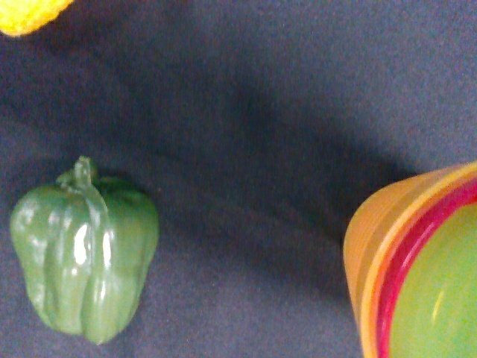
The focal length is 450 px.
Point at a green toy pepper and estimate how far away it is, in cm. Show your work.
Pixel: (85, 230)
Edge pixels: (52, 327), (102, 178)
Apparent size = sqrt((102 - 52)^2 + (327 - 178)^2) = 157 px
Actual size ≈ 5.5 cm
Depth = focal length * actual size / apparent size = 450 * 5.5 / 157 = 15.8 cm
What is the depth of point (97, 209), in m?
0.145
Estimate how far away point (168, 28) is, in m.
0.187
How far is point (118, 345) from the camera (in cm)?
18.8
